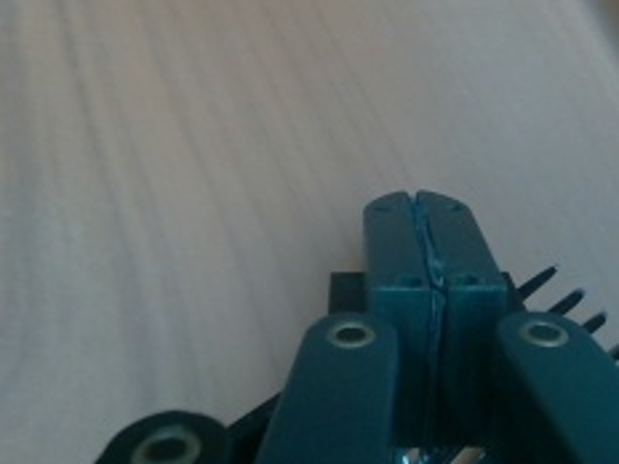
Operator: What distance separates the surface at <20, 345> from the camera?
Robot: It's about 4.4 inches away.
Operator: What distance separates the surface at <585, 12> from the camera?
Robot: It's about 4.9 inches away.
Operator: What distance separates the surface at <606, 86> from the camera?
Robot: It's about 4.8 inches away.
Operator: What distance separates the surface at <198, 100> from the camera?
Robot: It's about 4.8 inches away.
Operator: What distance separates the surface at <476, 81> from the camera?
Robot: It's about 4.8 inches away.
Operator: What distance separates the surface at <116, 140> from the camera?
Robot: It's about 4.7 inches away.
